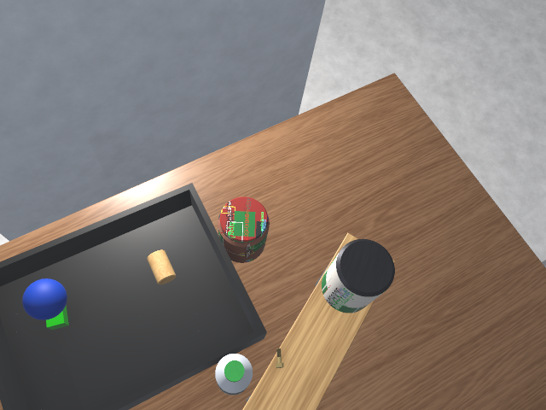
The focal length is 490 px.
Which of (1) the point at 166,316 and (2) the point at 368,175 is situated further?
(2) the point at 368,175

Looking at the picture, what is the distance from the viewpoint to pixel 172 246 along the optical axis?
91.5cm

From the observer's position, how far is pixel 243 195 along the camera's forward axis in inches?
38.32

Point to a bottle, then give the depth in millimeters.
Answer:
(234, 374), 722 millimeters

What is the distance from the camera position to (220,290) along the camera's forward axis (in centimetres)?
89.0

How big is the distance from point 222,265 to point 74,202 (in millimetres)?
796

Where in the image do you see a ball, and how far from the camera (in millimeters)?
(44,299), 769 millimeters

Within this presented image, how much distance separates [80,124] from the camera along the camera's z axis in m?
1.198

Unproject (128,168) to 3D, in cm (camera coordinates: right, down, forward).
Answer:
(-44.0, -11.0, 148.3)

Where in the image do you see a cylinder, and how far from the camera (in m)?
[161,266], 0.863 m

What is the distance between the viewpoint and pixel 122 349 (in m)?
0.835

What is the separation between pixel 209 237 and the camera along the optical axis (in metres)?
0.900

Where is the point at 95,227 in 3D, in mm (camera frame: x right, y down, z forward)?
(-307, 39, 842)

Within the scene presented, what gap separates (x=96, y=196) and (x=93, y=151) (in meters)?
0.244

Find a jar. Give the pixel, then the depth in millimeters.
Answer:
(243, 229), 818 millimeters

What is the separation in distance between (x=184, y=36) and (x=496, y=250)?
0.823 meters

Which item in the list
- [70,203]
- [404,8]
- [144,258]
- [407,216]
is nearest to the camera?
[144,258]

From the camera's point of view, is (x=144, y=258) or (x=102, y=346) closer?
(x=102, y=346)

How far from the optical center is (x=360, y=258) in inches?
23.77

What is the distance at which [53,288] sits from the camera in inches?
30.84

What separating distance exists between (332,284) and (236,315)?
296mm
